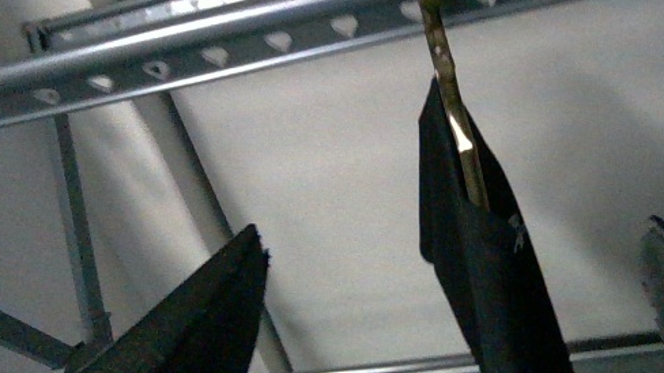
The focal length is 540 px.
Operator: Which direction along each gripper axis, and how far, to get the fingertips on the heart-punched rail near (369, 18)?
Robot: 2.7 cm to the left, 5.6 cm down, 26.6 cm forward.
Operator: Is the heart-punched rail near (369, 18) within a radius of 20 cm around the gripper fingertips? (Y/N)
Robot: N.
